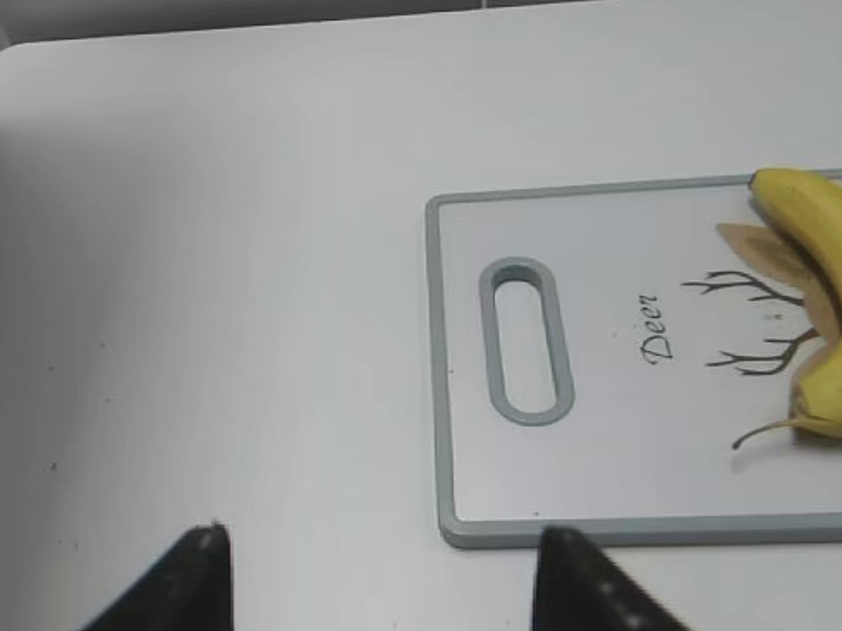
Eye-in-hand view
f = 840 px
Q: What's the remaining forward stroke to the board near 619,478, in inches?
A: About 9.0 inches along the axis.
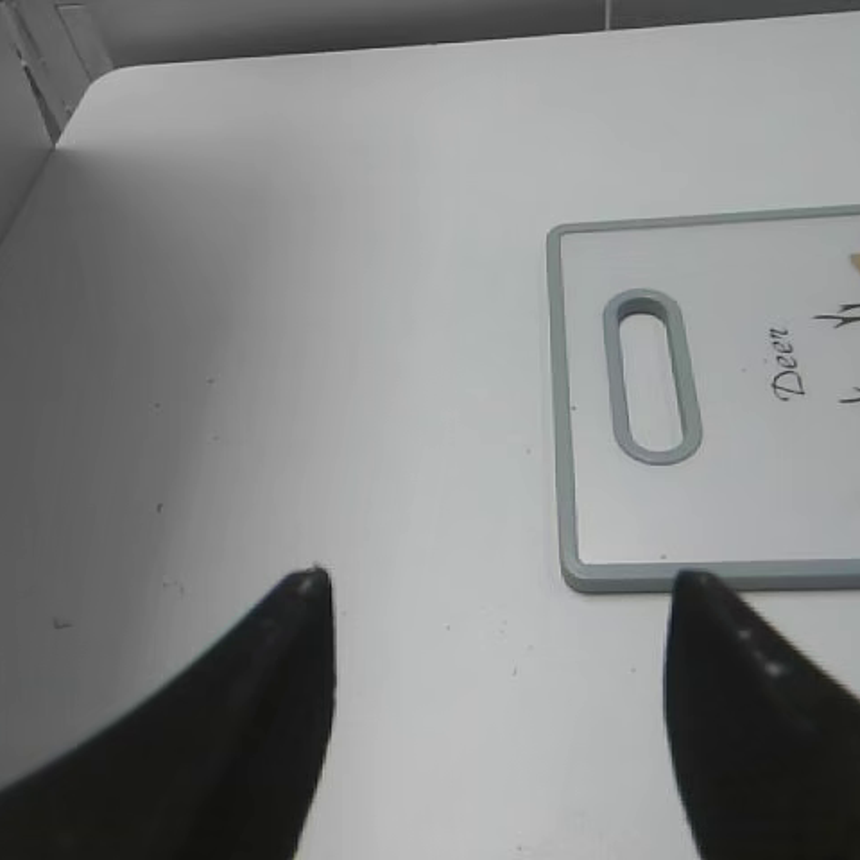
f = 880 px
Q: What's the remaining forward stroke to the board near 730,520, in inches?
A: About 9.0 inches along the axis.
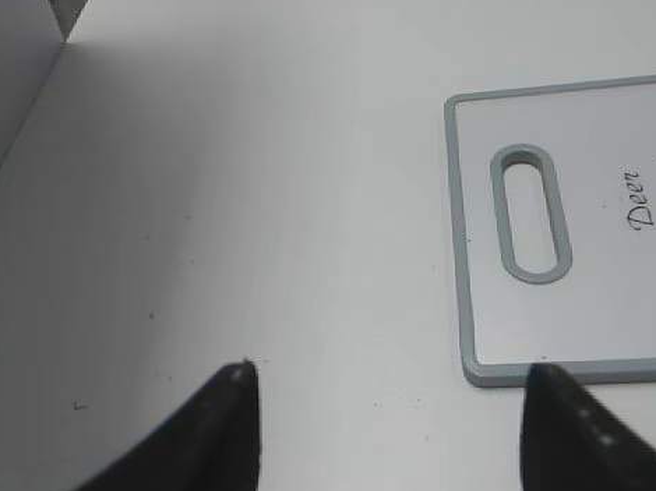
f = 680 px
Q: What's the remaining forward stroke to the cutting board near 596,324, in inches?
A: About 8.8 inches along the axis.
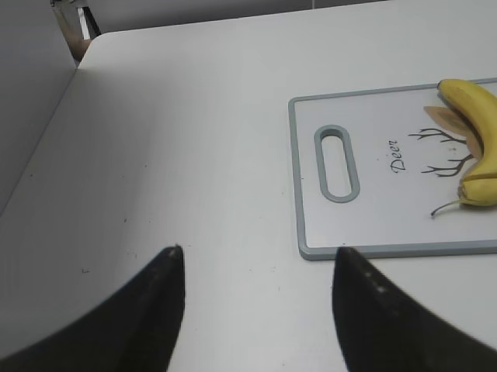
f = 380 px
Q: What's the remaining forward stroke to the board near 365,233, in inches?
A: About 8.5 inches along the axis.
